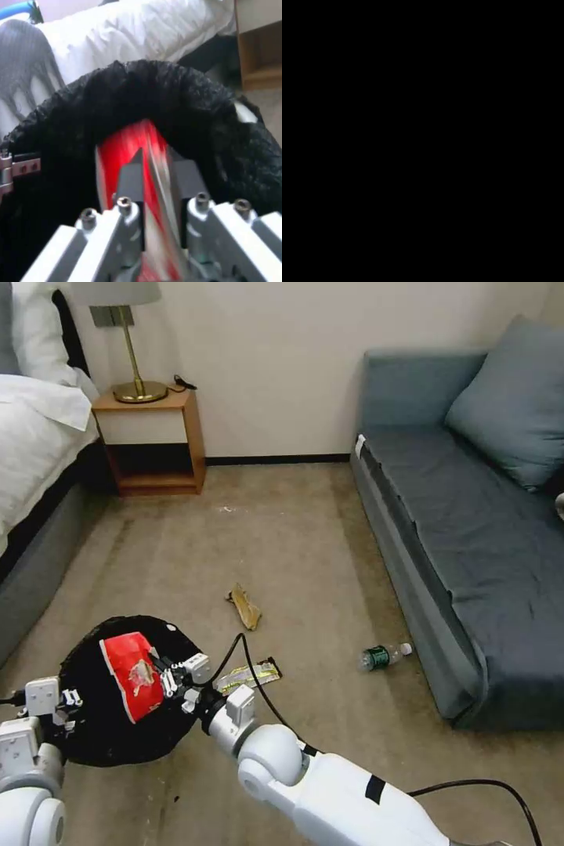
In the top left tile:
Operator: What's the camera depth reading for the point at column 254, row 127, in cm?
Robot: 13.8
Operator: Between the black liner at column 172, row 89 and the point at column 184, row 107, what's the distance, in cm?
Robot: 1.7
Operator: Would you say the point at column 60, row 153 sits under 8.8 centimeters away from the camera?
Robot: no
